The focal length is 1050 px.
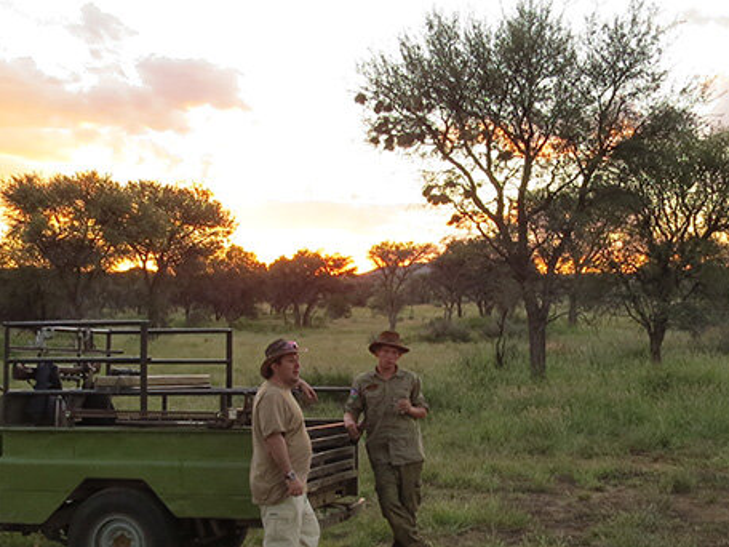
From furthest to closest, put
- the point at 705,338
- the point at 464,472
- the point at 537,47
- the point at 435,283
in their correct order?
the point at 435,283, the point at 705,338, the point at 537,47, the point at 464,472

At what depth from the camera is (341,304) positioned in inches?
2951

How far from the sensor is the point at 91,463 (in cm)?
759

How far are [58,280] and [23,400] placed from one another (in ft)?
148

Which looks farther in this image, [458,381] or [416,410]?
[458,381]

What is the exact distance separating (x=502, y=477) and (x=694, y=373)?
9.65 m

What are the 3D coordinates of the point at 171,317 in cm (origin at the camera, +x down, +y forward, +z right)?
(284, 6692, -1222)

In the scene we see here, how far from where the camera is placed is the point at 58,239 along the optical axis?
46.7 meters

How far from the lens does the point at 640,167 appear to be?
23285 millimetres

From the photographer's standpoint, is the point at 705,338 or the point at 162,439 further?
the point at 705,338

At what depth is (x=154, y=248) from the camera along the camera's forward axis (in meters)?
49.7

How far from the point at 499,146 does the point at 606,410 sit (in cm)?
756

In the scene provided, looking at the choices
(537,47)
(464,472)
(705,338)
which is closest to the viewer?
(464,472)

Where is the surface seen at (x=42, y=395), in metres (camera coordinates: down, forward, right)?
(0.92, 7.84, -2.40)

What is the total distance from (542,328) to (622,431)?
23.9 ft

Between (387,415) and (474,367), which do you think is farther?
(474,367)

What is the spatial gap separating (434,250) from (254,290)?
1196 cm

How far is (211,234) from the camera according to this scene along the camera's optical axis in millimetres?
53806

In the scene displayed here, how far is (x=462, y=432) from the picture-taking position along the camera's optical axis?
15.9 metres

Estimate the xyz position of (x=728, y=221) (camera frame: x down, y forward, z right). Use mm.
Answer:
(-1296, 26019, 9130)

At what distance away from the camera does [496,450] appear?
48.3 feet

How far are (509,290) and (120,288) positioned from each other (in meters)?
41.9

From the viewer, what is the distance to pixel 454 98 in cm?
2260
